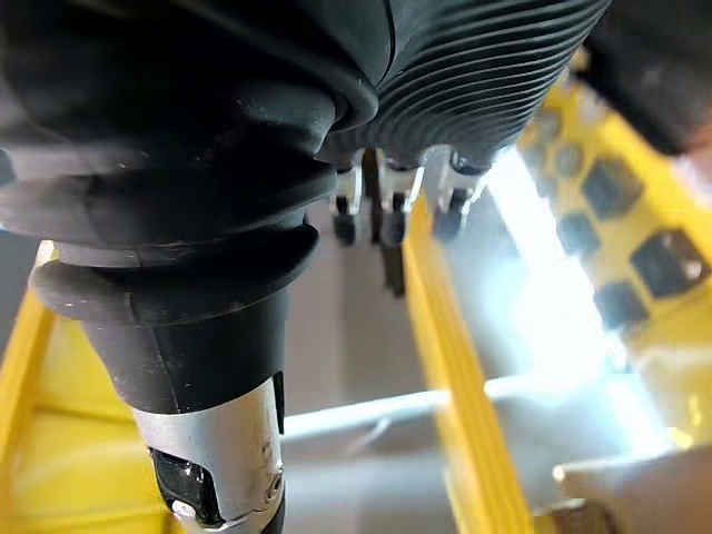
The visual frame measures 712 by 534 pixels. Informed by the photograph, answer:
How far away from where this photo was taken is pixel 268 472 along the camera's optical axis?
9.5cm

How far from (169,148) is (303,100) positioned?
25mm

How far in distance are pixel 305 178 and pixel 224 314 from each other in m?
0.032

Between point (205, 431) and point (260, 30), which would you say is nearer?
point (260, 30)

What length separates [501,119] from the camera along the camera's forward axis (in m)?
0.096

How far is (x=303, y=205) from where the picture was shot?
2.64 inches

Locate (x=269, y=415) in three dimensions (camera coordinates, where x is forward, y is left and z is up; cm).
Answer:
(9.4, 2.1, -3.7)

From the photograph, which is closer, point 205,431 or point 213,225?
point 213,225

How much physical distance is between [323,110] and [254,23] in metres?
0.022

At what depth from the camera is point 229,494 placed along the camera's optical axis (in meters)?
0.089

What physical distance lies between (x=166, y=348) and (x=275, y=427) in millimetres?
44

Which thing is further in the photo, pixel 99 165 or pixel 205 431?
pixel 205 431

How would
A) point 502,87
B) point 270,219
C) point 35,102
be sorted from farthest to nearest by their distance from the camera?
1. point 502,87
2. point 270,219
3. point 35,102

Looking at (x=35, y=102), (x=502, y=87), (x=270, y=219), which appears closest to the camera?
(x=35, y=102)

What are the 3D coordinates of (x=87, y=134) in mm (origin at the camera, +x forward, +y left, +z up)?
(45, 35, 20)

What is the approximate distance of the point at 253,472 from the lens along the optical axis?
92 mm

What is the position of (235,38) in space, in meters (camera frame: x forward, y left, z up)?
(0.047, 0.015, 0.034)

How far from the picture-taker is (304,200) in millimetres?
66

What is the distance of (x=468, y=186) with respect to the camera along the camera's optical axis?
0.147 m

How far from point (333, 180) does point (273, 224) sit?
0.019 metres

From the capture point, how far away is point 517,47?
2.96 inches

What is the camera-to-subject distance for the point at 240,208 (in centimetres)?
5.5
